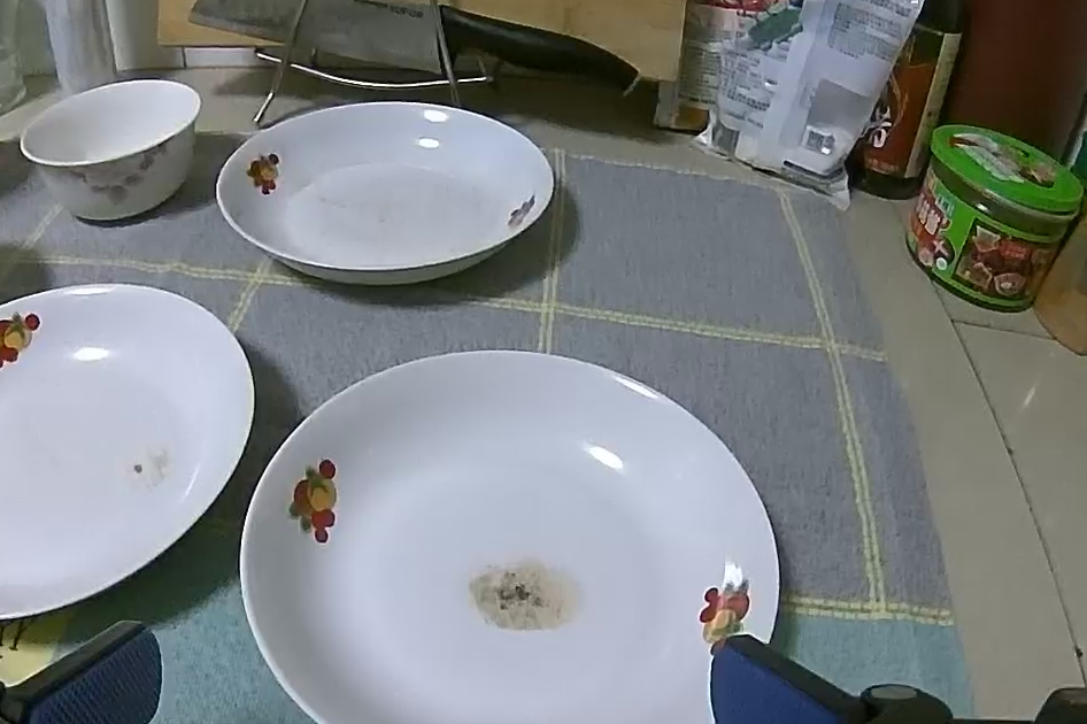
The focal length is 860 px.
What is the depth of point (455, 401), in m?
0.335
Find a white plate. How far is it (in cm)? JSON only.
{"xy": [483, 554], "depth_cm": 30.6}
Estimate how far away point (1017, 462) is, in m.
0.350
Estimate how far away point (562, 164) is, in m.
0.518
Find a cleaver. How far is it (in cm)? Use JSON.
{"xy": [355, 25], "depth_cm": 50.6}
